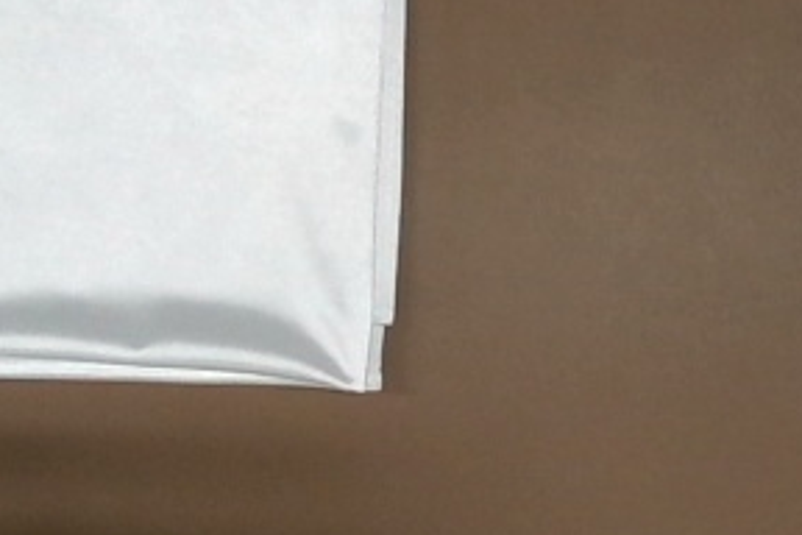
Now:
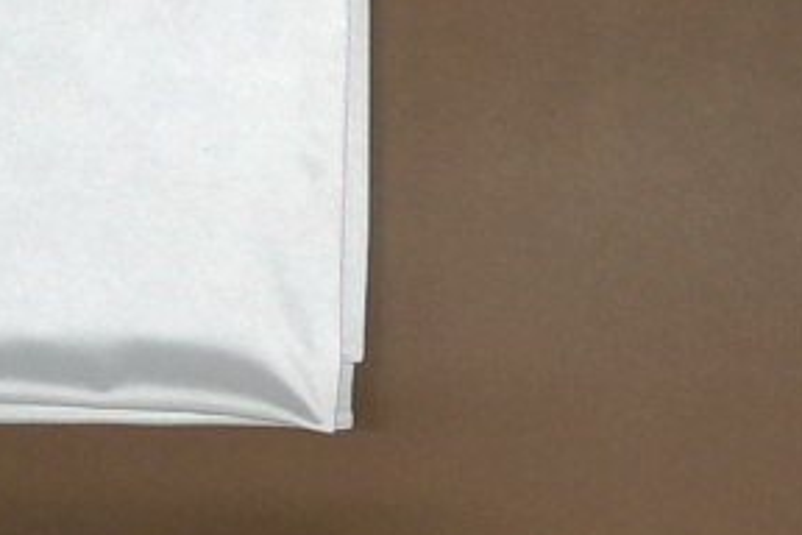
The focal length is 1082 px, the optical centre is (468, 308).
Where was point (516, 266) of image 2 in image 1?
[545, 234]
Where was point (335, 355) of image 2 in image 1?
[366, 316]
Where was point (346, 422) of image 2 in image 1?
[376, 383]
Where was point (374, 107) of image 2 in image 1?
[408, 75]
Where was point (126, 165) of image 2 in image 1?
[164, 128]
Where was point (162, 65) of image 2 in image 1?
[202, 30]
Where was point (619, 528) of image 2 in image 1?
[642, 494]
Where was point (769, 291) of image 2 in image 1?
[793, 263]
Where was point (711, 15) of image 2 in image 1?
out of view
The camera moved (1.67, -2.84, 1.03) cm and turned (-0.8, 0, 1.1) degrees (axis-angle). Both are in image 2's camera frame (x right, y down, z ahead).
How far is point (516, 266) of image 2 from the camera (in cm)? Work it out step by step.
In image 1: (545, 234)
Lens distortion: small
Corrected for the turn = (545, 234) rotated by (0.8, 0, -1.1) degrees = (544, 217)
Disparity in y = 217 - 266 = -49 px
Pixels from centre = 217 - 308 = -91 px
Depth = (focal length · move down - pixels from centre · move ahead) / disparity = (1082 · (-2.84) - (-91) · 1.03) / (-49) = (-3072.88 - (-93.73)) / (-49) = -2979.15 / (-49) = 60.8 cm
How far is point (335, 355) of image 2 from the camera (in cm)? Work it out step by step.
In image 1: (366, 316)
Lens distortion: small
Corrected for the turn = (366, 316) rotated by (0.8, 0, -1.1) degrees = (366, 303)
Disparity in y = 303 - 355 = -52 px
Pixels from centre = 303 - 308 = -5 px
Depth = (focal length · move down - pixels from centre · move ahead) / disparity = (1082 · (-2.84) - (-5) · 1.03) / (-52) = (-3072.88 - (-5.15)) / (-52) = -3067.73 / (-52) = 59.0 cm
